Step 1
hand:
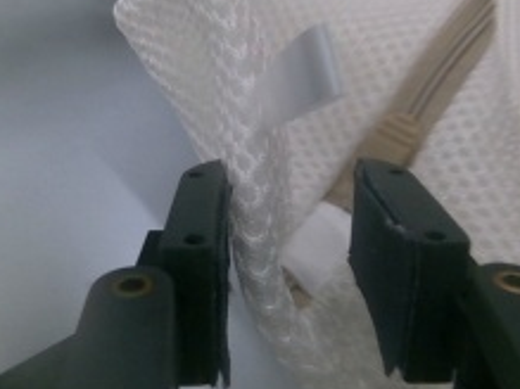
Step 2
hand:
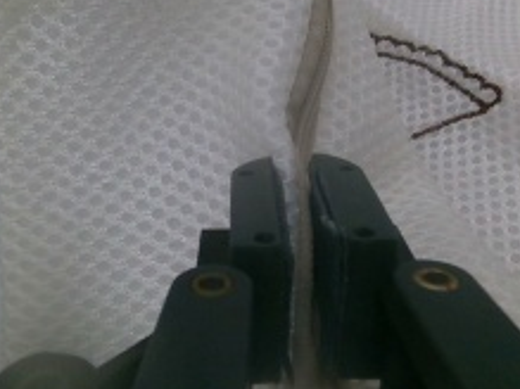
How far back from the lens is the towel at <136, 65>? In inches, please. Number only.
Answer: 6.4
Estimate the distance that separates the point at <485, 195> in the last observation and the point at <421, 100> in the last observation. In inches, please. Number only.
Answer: 1.7
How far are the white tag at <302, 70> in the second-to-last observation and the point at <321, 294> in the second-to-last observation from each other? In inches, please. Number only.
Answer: 2.2
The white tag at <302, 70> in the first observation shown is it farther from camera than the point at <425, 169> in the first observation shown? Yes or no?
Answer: no
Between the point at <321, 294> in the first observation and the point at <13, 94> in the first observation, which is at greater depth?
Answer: point at <13, 94> in the first observation
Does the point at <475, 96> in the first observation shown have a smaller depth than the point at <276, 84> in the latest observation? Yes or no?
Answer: no
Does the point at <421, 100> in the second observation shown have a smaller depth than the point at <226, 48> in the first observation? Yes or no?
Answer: no
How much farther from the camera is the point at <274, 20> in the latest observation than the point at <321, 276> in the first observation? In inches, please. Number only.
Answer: 0.8
